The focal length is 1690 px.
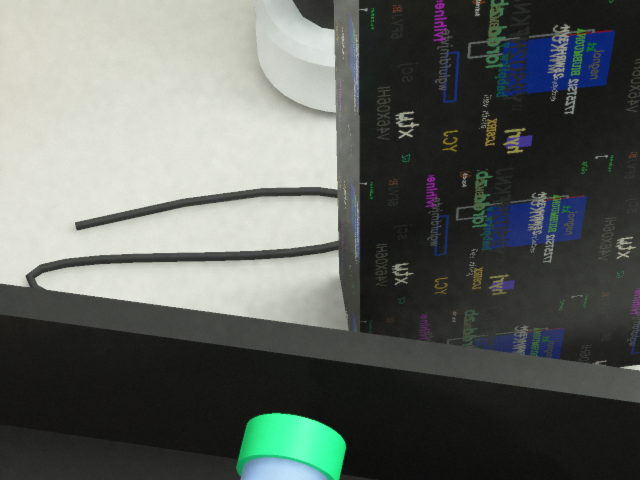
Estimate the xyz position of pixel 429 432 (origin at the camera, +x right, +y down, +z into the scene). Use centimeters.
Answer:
(3.6, 6.3, 55.1)

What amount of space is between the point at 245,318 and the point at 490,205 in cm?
8.5

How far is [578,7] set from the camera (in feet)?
1.502

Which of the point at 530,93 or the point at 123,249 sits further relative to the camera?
the point at 123,249

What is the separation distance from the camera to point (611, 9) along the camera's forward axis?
1.510 ft

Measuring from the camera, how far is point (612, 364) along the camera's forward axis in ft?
1.995

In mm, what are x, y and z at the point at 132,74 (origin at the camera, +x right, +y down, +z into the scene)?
(-78, -69, 702)

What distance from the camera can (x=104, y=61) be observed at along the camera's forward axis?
707mm

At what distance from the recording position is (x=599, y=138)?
0.504 m

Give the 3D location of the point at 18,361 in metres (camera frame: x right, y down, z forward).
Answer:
(-0.100, 0.040, 0.561)

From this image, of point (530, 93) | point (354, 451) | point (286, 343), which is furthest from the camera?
point (354, 451)

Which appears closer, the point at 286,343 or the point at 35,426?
the point at 286,343

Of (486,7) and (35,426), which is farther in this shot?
(35,426)

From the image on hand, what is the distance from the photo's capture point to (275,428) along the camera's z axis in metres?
0.484

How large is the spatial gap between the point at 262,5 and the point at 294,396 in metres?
0.194

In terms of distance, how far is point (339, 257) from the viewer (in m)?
0.627

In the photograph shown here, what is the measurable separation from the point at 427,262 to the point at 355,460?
0.078 meters

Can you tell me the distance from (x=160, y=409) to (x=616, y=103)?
0.614 ft

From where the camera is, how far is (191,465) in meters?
0.587

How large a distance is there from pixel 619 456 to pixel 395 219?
0.107 meters

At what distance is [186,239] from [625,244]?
0.181 meters

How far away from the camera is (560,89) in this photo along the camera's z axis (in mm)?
484

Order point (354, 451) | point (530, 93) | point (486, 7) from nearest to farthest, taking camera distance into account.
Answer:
point (486, 7)
point (530, 93)
point (354, 451)
